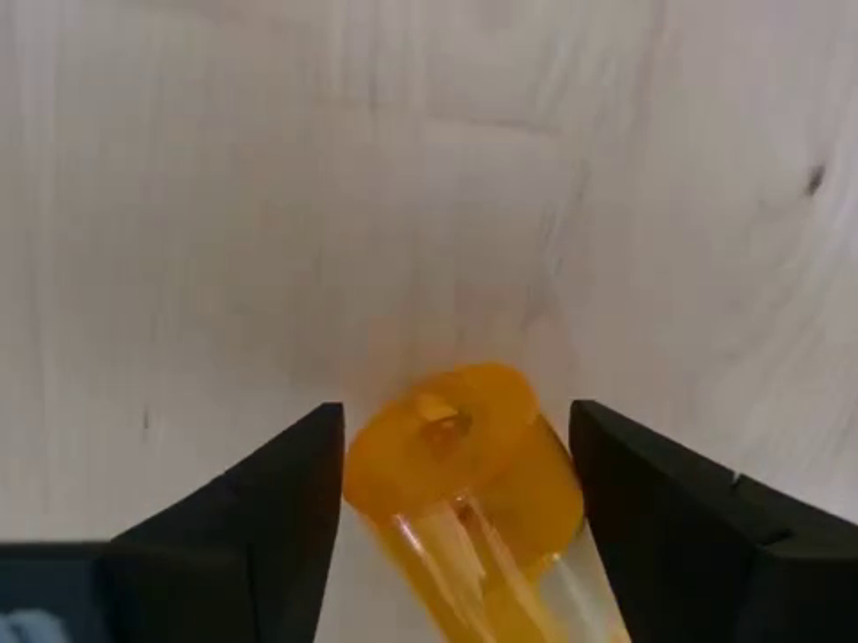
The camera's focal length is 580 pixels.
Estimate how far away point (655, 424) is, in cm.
13.9
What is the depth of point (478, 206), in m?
0.110
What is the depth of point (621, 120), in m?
0.109
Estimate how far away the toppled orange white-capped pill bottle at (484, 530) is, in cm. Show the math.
Actual span ≈ 3.2 cm
Opposite edges: (407, 574), (575, 481)
Span in the image = √((575 - 407)² + (574 - 481)²) = 192 px
Depth = focal length · actual span / span in the image = 580 · 3.2 / 192 = 9.7 cm
